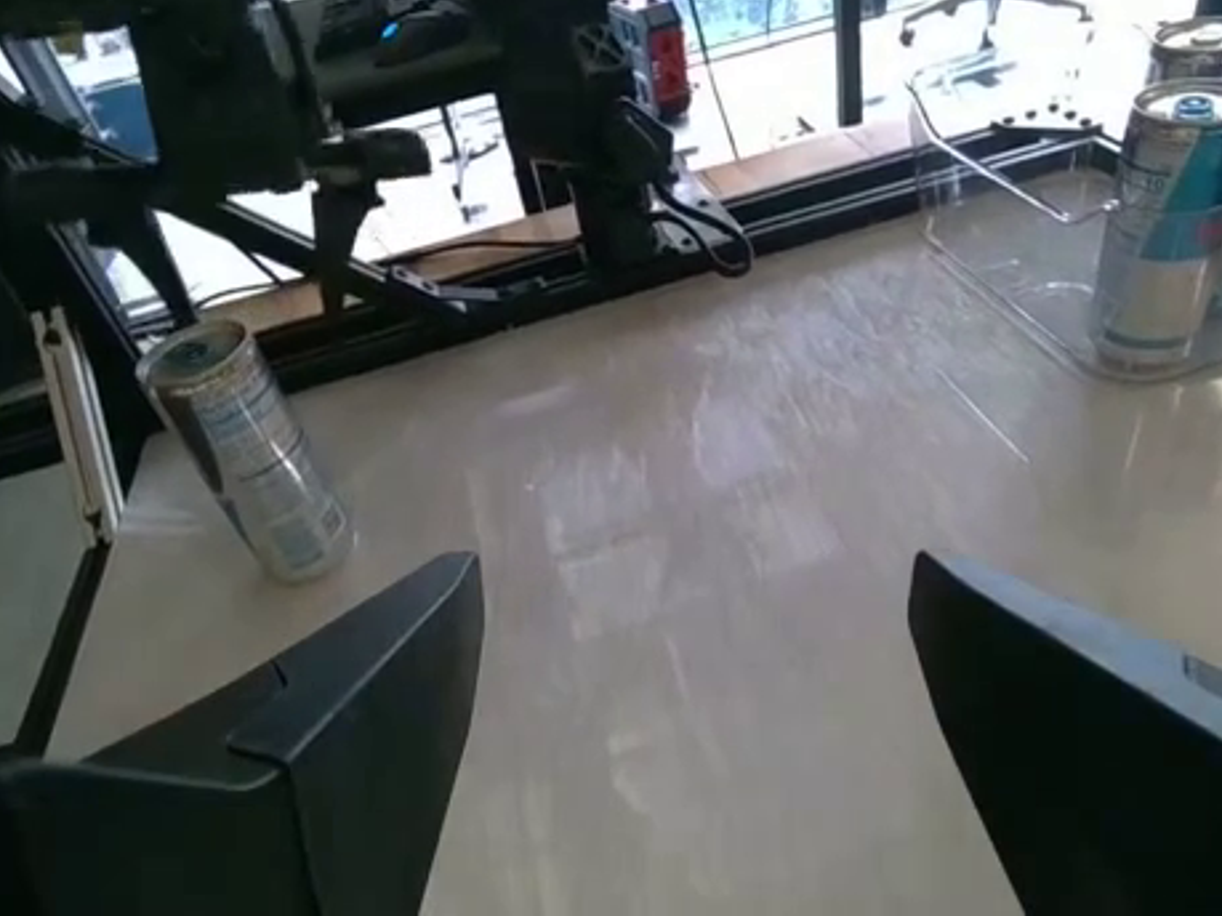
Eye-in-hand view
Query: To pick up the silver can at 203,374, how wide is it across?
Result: 5 centimetres
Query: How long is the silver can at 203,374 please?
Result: 14 centimetres
